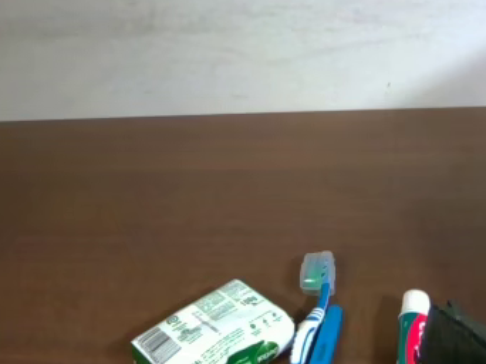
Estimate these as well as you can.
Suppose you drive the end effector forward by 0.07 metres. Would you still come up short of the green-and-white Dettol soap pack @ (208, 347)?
yes
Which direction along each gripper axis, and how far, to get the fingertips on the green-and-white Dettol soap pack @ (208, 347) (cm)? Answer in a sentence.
The hand-frame displacement from the fingertips to the green-and-white Dettol soap pack @ (208, 347) is 0.4 centimetres to the right, 13.1 centimetres down and 11.6 centimetres forward.
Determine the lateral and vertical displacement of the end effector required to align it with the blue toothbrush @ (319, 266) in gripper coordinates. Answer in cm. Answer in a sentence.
The alignment correction needed for the blue toothbrush @ (319, 266) in the gripper's frame is 8.5 centimetres to the right and 13.9 centimetres down.
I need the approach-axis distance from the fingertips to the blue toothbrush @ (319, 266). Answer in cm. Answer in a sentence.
The axial distance from the jaws to the blue toothbrush @ (319, 266) is 19.9 centimetres.
